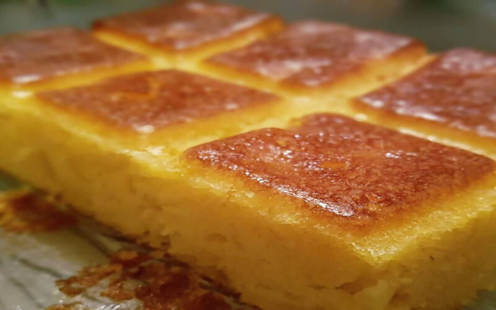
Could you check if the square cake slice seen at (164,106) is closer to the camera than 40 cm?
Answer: yes
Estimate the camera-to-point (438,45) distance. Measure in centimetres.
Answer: roughly 31 cm
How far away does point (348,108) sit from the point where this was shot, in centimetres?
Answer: roughly 22 cm
